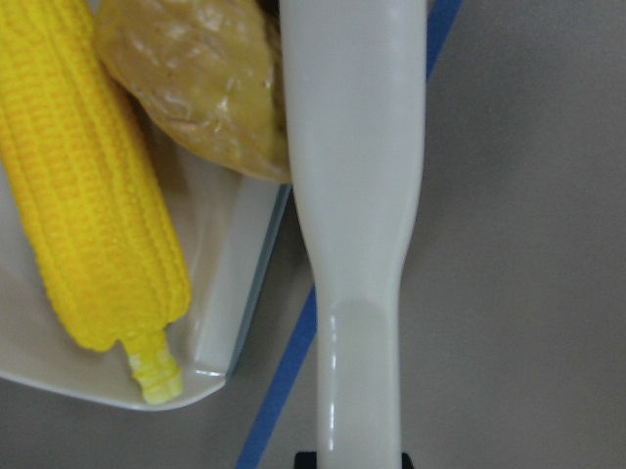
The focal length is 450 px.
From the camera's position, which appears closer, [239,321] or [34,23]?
[34,23]

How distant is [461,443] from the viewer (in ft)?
0.702

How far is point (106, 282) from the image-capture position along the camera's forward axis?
0.528 feet

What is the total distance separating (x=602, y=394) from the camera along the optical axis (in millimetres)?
206

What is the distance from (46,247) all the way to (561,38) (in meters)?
0.213

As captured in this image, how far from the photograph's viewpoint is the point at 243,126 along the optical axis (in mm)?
141

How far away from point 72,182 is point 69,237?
0.020 metres

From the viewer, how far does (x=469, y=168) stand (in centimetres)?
19.2

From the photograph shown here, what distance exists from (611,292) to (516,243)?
0.047 metres

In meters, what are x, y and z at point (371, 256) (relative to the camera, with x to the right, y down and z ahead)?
(0.015, 0.006, 0.123)

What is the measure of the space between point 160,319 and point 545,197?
6.48 inches

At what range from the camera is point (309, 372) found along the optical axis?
8.41 inches

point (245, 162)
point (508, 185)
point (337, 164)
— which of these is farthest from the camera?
point (508, 185)

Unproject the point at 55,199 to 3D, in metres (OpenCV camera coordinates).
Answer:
(-0.089, -0.011, 0.156)

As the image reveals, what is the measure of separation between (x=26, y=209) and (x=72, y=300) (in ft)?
0.117

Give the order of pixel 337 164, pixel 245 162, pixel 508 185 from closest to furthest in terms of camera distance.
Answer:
pixel 337 164, pixel 245 162, pixel 508 185

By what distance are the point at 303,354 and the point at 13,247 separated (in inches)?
5.68

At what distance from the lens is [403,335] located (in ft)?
0.680

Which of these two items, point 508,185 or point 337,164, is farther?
point 508,185

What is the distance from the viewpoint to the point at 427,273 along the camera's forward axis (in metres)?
0.201

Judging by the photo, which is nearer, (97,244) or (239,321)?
(97,244)

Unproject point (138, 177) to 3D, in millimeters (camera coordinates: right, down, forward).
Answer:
(-63, -20, 163)

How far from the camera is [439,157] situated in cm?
19.2
